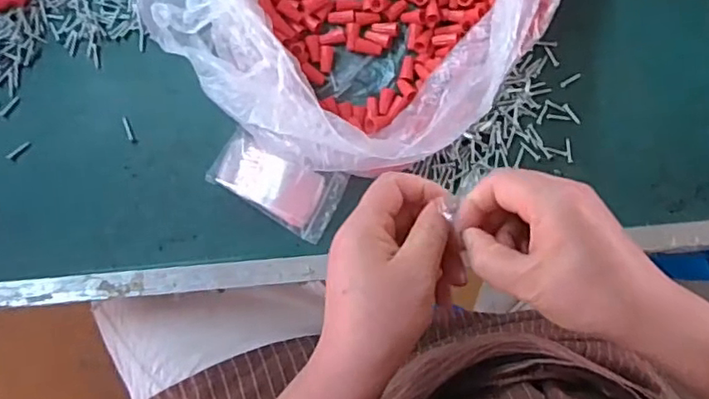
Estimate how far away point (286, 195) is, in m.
0.47
